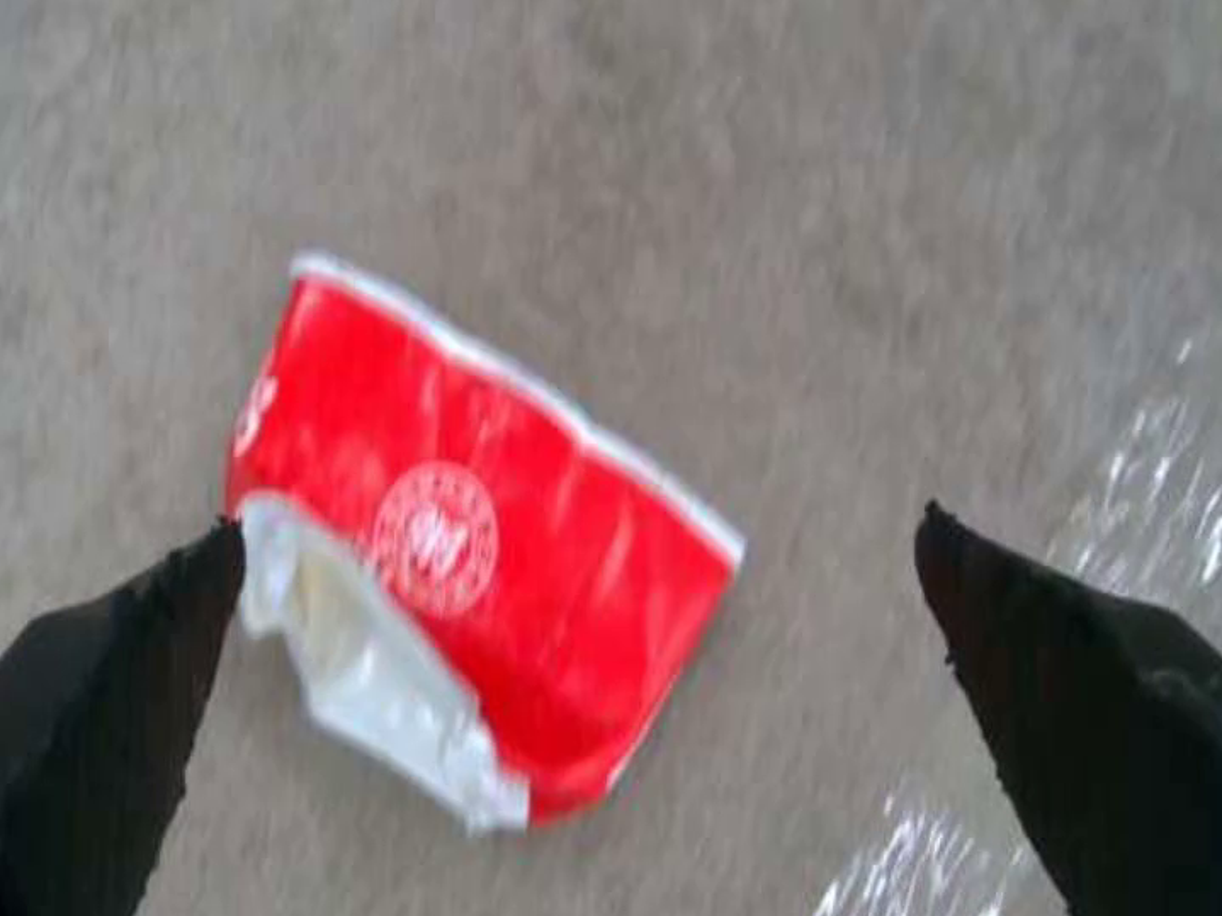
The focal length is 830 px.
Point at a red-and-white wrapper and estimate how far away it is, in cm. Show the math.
Position in the image: (492, 583)
Opposite edges: (238, 419), (658, 708)
Size in the image = √((658 - 238)² + (708 - 419)²) = 510 px
True size ≈ 14.6 cm
Depth = focal length · true size / size in the image = 830 · 14.6 / 510 = 23.8 cm
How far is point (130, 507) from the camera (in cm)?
27.8
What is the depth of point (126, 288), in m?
0.288
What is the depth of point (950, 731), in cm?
25.2
